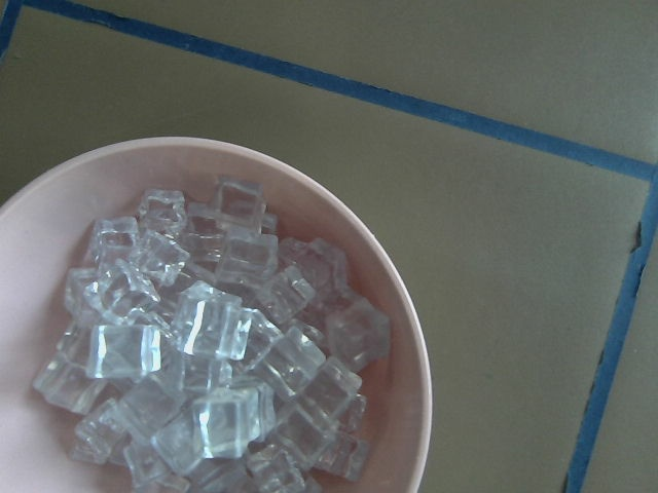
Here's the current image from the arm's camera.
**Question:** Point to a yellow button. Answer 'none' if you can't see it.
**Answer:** none

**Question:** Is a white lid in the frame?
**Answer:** No.

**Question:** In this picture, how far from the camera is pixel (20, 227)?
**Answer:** About 20.2 cm.

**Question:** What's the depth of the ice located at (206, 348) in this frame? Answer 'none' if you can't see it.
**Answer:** About 22.4 cm.

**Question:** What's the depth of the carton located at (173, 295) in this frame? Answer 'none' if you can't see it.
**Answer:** none

